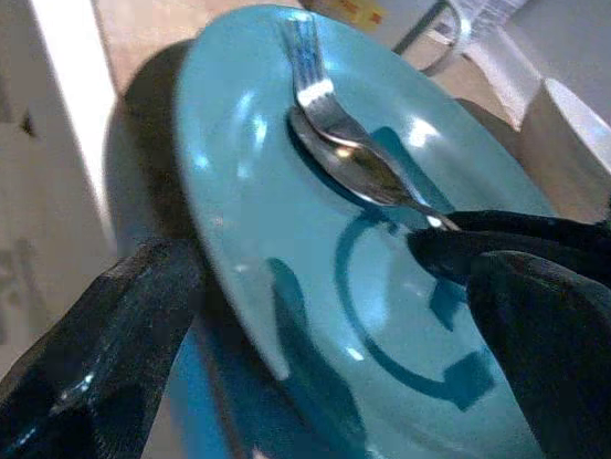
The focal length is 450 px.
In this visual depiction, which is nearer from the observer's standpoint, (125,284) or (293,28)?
(125,284)

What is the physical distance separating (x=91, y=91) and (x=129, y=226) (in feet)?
0.18

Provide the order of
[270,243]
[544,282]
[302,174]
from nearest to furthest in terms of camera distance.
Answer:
[544,282], [270,243], [302,174]

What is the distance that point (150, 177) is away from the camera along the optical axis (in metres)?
0.15

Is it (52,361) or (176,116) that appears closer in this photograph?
(52,361)

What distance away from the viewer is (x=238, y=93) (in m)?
0.17

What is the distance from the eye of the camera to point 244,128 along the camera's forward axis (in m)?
0.17

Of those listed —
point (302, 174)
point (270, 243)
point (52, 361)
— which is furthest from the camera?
point (302, 174)

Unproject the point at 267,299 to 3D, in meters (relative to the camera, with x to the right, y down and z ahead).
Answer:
(-0.010, 0.019, 0.121)

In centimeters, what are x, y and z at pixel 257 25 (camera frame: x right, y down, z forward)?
(-2.0, -8.5, 18.5)

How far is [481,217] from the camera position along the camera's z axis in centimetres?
21.4

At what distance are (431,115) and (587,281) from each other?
0.20 metres

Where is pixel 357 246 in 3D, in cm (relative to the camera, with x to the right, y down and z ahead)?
(2.1, 0.7, 18.1)

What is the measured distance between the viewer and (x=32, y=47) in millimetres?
164

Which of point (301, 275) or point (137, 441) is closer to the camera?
point (137, 441)

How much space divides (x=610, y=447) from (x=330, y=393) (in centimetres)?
6.8

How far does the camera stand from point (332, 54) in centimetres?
22.8

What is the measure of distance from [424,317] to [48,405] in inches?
5.84

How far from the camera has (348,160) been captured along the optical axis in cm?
19.6

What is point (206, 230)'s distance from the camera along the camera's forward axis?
0.11 meters

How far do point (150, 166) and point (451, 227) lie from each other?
0.13 meters

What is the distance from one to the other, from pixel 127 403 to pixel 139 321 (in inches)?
0.48

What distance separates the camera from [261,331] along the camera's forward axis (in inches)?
4.47
